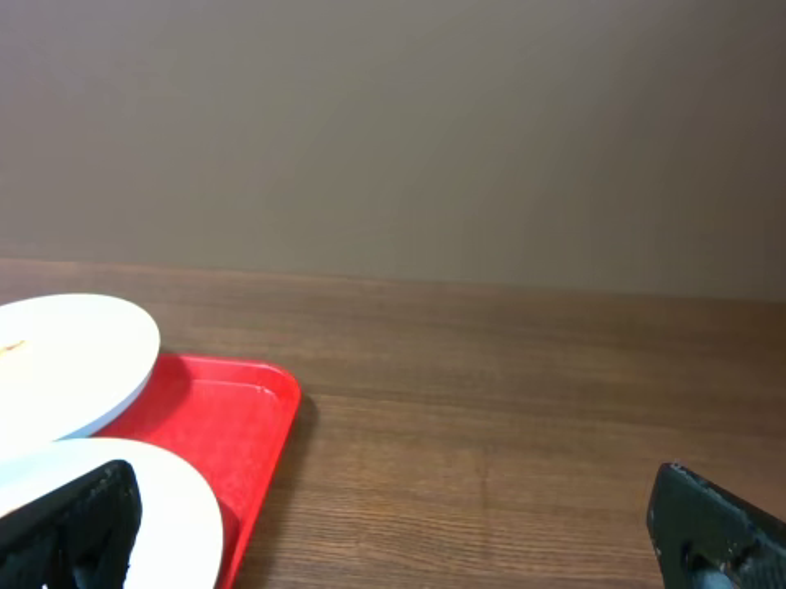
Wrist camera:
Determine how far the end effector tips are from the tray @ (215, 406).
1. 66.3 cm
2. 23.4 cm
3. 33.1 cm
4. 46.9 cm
3. 33.1 cm
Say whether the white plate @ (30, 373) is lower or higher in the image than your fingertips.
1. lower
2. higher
2. higher
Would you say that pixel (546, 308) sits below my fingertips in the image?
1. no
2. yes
1. no
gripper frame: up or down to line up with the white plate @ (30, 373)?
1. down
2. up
1. down
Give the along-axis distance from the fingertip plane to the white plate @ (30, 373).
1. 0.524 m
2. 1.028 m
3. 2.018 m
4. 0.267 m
4. 0.267 m
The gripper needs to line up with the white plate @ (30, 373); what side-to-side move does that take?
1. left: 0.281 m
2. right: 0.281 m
1. left: 0.281 m
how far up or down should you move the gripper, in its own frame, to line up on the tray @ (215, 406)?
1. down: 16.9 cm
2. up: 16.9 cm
1. down: 16.9 cm
